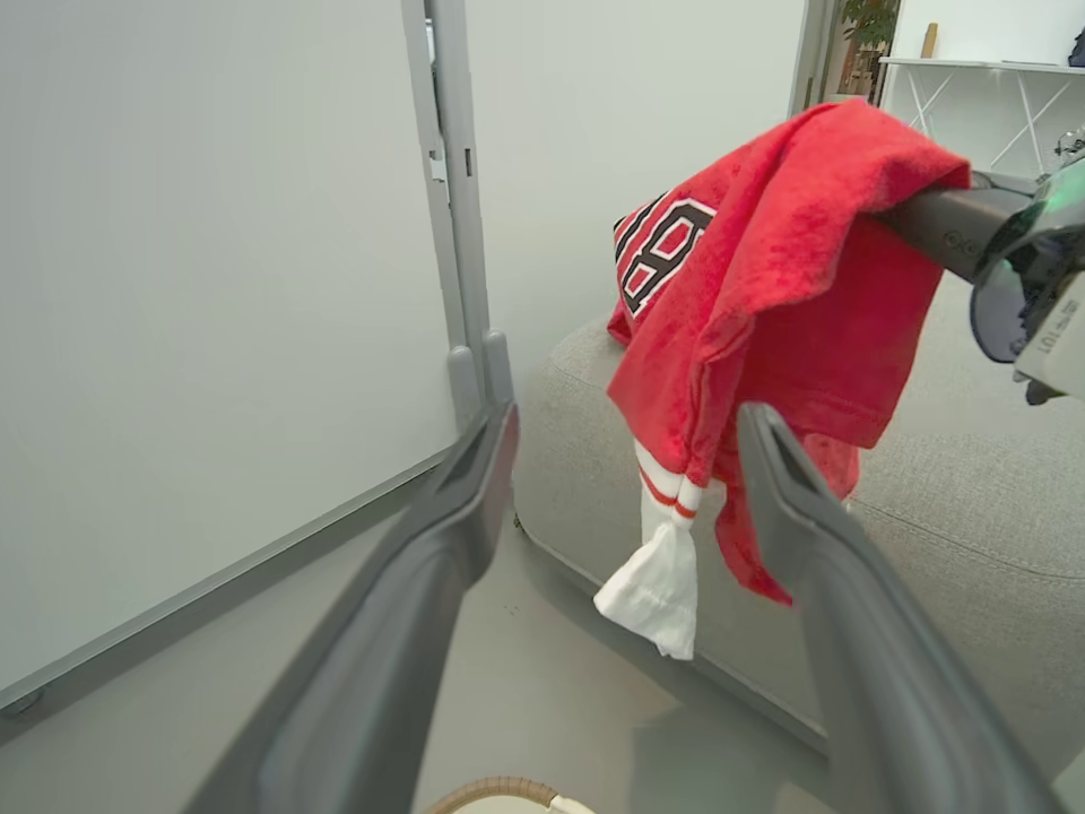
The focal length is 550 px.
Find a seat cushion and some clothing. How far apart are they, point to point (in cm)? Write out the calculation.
Seat cushion: at (996, 499), depth ≈ 38.0 cm
Clothing: at (774, 286), depth ≈ 16.5 cm
Difference across the image ≈ 24.5 cm
Depth difference = 38.0 - 16.5 = 21.5 cm
Distance = √(difference across the image² + depth difference²) = √(24.5² + 21.5²) = 32.6 cm
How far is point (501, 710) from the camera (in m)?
0.578
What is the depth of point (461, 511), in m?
0.078
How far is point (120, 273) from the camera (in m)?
0.475
